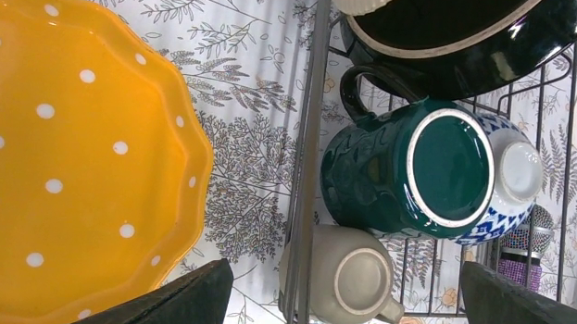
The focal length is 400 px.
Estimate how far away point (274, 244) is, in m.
0.294
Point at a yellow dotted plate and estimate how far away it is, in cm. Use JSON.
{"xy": [56, 169], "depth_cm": 22.3}
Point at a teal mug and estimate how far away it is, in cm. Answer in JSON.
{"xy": [417, 169], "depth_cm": 22.0}
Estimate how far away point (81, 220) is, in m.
0.229
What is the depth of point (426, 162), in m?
0.224
